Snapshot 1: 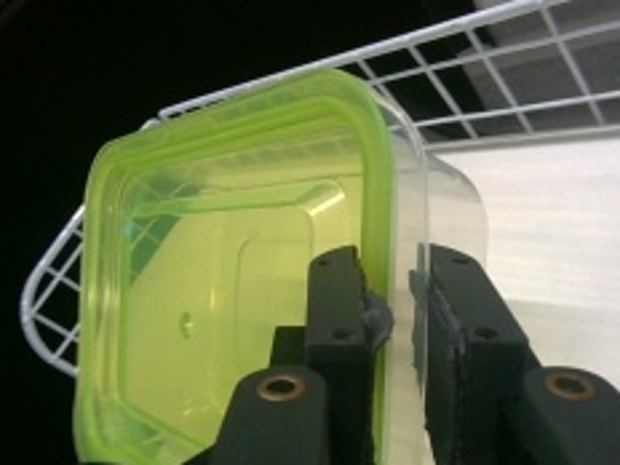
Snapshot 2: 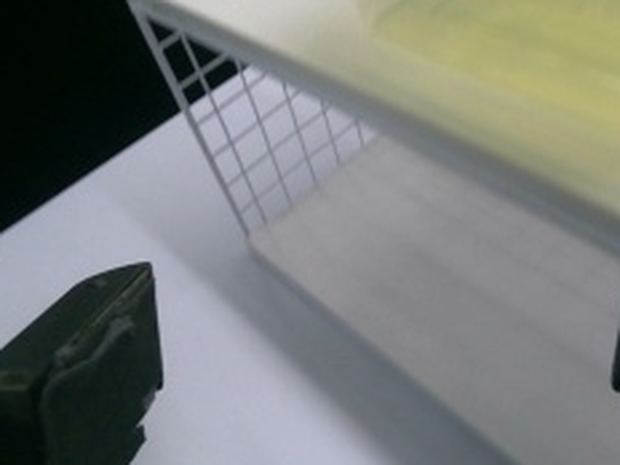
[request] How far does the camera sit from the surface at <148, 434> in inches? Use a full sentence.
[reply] The range from the camera to the surface at <148, 434> is 13.9in.
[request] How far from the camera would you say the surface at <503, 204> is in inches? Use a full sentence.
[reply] Along the camera's viewing axis, the surface at <503, 204> is 14.9in out.
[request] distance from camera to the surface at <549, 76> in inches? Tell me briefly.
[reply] From the lens, the surface at <549, 76> is about 6.3in away.
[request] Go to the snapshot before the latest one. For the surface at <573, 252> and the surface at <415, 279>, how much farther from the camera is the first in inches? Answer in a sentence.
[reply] The distance from the camera to the surface at <573, 252> minus the distance to the surface at <415, 279> comes out to 2.5in.
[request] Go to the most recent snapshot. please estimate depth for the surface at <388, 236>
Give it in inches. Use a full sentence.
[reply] The distance between the lens and the surface at <388, 236> is 15.3in.
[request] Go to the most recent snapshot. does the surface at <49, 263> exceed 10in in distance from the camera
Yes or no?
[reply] yes
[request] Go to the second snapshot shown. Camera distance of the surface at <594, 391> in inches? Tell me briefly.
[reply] From the lens, the surface at <594, 391> is about 11.2in away.
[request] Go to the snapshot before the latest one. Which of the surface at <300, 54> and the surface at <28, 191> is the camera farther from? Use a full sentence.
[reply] Comparing the surface at <300, 54> with the surface at <28, 191>, the object at greater depth is the surface at <300, 54>.
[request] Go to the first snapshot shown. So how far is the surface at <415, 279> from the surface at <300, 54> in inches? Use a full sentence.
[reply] The real-world distance between the surface at <415, 279> and the surface at <300, 54> is approximately 54.3in.
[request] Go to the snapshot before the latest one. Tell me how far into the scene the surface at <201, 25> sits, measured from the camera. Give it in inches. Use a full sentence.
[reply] The estimated depth of the surface at <201, 25> from the camera is 50.6in.
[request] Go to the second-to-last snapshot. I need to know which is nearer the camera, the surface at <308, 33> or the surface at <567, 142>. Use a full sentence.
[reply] Weighing the surface at <308, 33> against the surface at <567, 142> for camera distance, the nearer is the surface at <567, 142>.
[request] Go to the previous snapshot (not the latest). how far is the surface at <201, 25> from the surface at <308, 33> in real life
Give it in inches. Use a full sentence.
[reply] The real-world distance between the surface at <308, 33> and the surface at <201, 25> is approximately 10.4in.
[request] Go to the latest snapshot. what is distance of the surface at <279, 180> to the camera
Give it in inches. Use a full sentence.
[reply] Looking through the camera, the surface at <279, 180> is about 18.2in away.
